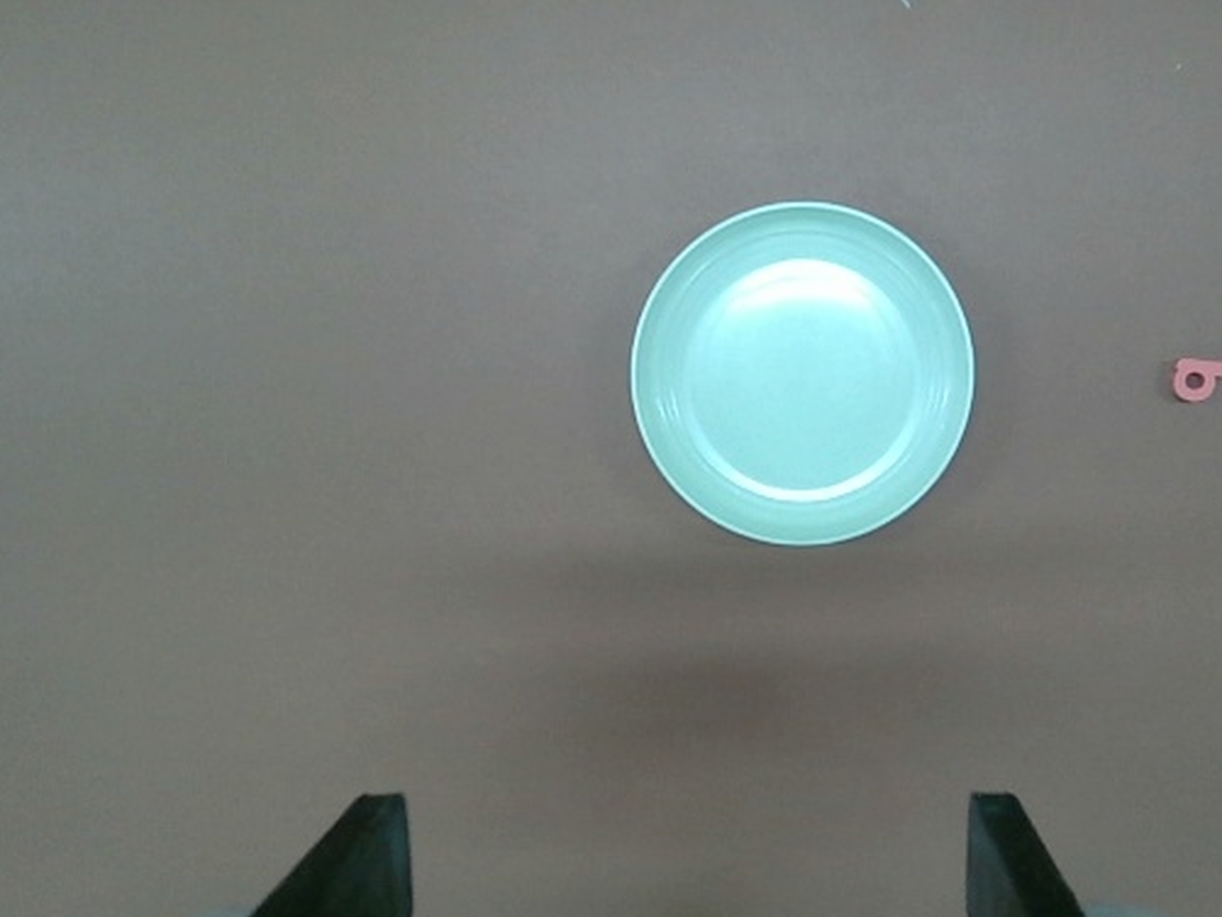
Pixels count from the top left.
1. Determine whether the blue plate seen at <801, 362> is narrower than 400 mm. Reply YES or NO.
YES.
